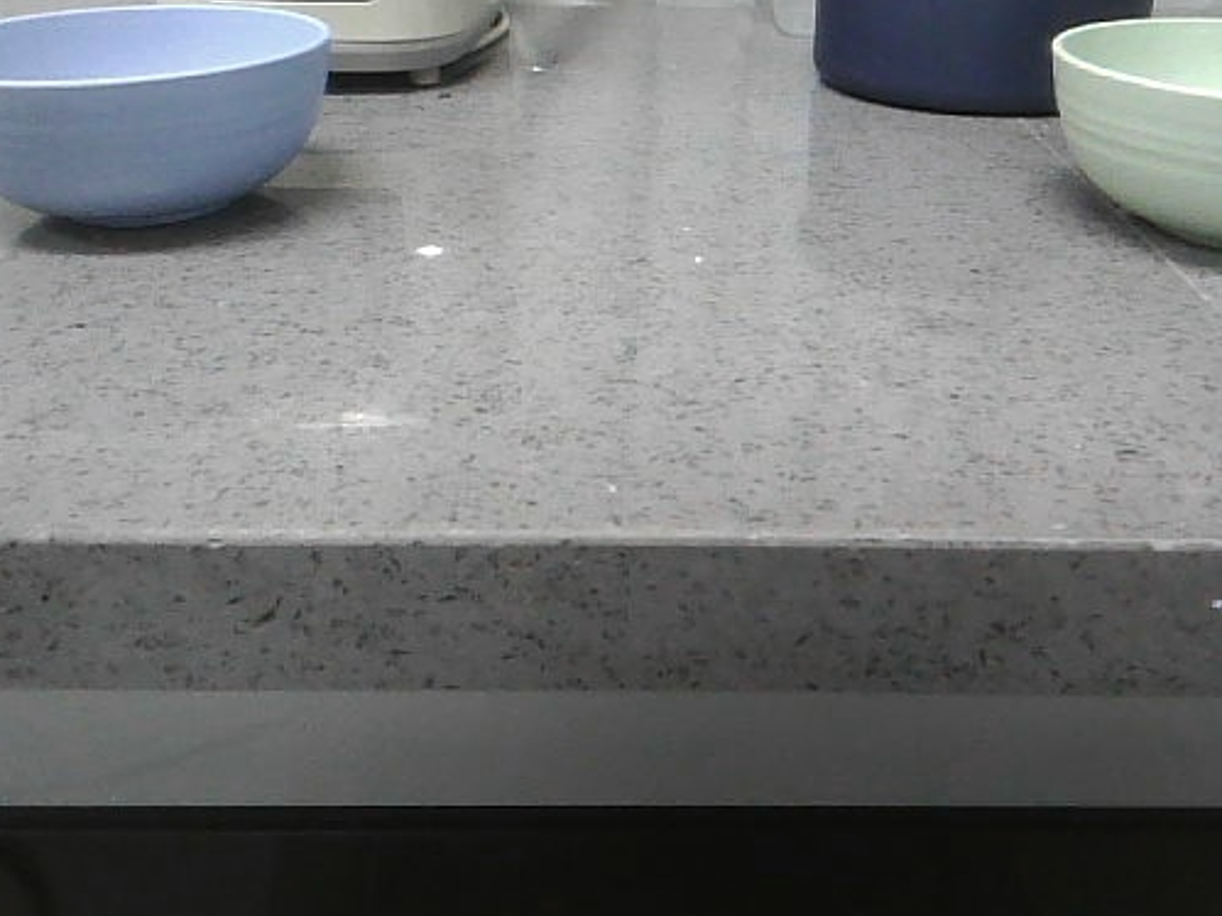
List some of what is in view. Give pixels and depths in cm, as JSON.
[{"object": "blue bowl", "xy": [84, 113], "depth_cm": 35.6}]
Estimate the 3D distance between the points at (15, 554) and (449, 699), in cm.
9.8
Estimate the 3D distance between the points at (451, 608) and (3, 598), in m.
0.092
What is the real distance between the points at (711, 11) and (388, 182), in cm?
32.6
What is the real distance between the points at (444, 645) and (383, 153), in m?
0.379
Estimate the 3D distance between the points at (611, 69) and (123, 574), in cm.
69.2
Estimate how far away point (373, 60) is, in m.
0.571
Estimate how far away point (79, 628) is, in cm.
25.2
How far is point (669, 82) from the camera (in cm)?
84.6
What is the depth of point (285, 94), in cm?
39.3
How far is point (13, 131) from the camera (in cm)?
35.7
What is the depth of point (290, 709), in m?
0.284
